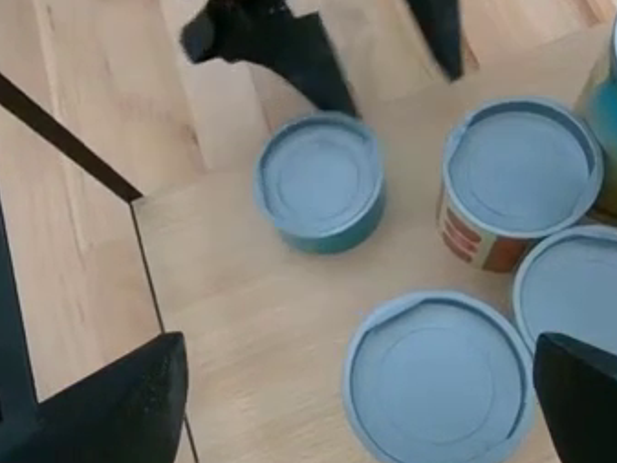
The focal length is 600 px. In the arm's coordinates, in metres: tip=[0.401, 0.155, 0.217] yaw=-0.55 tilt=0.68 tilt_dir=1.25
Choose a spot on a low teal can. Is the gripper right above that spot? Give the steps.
Low teal can: at (319, 182)
Where the gripper would land: (399, 393)
Offset right in the image ≈ -0.038 m
Offset up in the image ≈ 0.107 m
Image right, in the arm's axes = (cos(yaw), sin(yaw)) = (cos(-0.55), sin(-0.55)) = (0.853, -0.523)
Image up, in the arm's axes = (-sin(yaw), cos(yaw)) = (0.523, 0.853)
Move = offset right × image right + offset up × image up = -0.038 × (0.853, -0.523) + 0.107 × (0.523, 0.853) = (0.024, 0.111) m
Goal = tip + move = (0.401, 0.155) + (0.024, 0.111) = (0.425, 0.266) m
Distance to move = √(0.024² + 0.111²) = 0.114 m
Lined up (within 0.02 m)? 0.114 ≥ 0.02, so no
